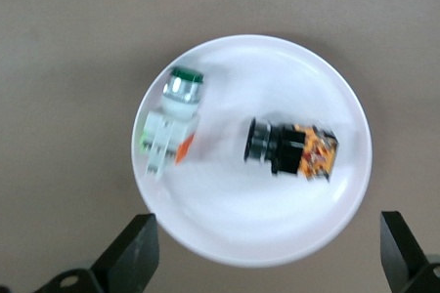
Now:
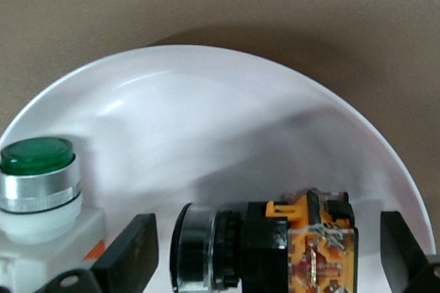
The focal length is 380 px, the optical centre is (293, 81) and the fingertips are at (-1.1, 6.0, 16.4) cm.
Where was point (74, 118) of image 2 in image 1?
[202, 62]
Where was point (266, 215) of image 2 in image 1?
[294, 130]
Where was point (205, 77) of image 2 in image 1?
[276, 56]
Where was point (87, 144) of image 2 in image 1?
[204, 77]
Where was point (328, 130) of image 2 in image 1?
[330, 94]
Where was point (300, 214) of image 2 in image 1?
[311, 132]
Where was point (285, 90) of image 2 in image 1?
[314, 70]
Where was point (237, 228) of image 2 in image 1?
[280, 133]
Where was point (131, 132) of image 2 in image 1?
[229, 75]
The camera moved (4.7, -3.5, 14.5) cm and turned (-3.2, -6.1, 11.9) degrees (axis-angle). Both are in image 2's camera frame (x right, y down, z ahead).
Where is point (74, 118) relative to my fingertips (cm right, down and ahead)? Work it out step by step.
Same point in image 1: (202, 62)
Lens distortion: small
Corrected for the turn = (202, 62) rotated by (3.2, 6.1, -11.9) degrees = (239, 56)
Parallax in x = 239 - 74 = 165 px
Pixels from centre = 239 - 293 = -54 px
Depth = (focal length · move right - pixels from centre · move ahead) / parallax = (380 · 4.7 - (-54) · 14.5) / 165 = (1786 - (-783)) / 165 = 2569 / 165 = 15.6 cm
Right of the camera = (x - centre x) · depth / focal length = (74 - 293) · 15.6 / 380 = -9.0 cm
Down from the camera = (y - centre y) · depth / focal length = (118 - 81) · 15.6 / 380 = 1.5 cm
From the fingertips = (right, down, depth) - fingertips = (-9.0, 1.5, 15.6) - (-1.1, 6.0, 16.4) = (-7.9, -4.5, -0.8) cm
Between the fingers? no
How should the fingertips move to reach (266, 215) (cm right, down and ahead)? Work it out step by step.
Same point in image 1: (294, 130)
Lens distortion: small
Corrected for the turn = (294, 130) rotated by (3.2, 6.1, -11.9) degrees = (342, 104)
Parallax in y = 104 - 215 = -111 px
Pixels from centre = 104 - 81 = 23 px
Depth = (focal length · move down - pixels from centre · move ahead) / parallax = (380 · (-3.5) - 23 · 14.5) / (-111) = (-1330 - 333.5) / (-111) = -1663.5 / (-111) = 15.0 cm
Right of the camera = (x - centre x) · depth / focal length = (266 - 293) · 15.0 / 380 = -1.1 cm
Down from the camera = (y - centre y) · depth / focal length = (215 - 81) · 15.0 / 380 = 5.3 cm
From the fingertips = (right, down, depth) - fingertips = (-1.1, 5.3, 15.0) - (-1.1, 6.0, 16.4) = (0.0, -0.7, -1.4) cm
Between the fingers? yes
